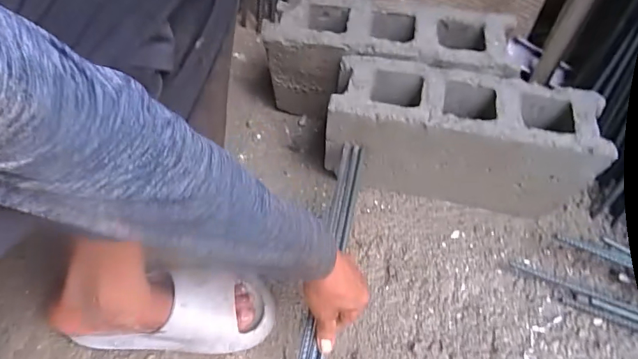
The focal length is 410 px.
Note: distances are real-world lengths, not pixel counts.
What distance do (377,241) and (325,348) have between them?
0.761 feet

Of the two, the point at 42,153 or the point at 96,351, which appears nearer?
the point at 42,153

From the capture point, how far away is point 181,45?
0.29m

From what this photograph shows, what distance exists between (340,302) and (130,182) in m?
0.27

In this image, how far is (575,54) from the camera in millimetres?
779

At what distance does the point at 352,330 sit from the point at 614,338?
382 mm

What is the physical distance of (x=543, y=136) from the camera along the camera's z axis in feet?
1.83

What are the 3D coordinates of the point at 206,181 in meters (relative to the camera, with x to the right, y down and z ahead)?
(-0.085, 0.001, 0.308)

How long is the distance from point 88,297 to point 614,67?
2.695 ft

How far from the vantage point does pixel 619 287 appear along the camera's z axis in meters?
0.63

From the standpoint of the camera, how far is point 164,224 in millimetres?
314

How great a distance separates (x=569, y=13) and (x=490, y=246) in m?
0.45

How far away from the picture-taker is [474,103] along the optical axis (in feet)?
2.05

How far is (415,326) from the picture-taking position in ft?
2.01

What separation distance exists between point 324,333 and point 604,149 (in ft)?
1.46

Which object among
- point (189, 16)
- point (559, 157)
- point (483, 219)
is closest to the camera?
point (189, 16)

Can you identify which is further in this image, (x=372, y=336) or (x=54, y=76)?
(x=372, y=336)

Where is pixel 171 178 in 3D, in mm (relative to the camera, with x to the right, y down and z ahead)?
(-104, -1, 287)

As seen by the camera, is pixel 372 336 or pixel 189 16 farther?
pixel 372 336

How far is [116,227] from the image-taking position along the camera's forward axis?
0.30 metres

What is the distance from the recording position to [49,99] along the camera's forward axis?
0.687 ft

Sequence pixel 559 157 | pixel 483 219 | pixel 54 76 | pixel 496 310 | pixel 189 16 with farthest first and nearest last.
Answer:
pixel 483 219, pixel 496 310, pixel 559 157, pixel 189 16, pixel 54 76

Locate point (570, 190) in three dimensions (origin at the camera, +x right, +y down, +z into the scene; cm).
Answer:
(38.0, 1.6, 61.7)
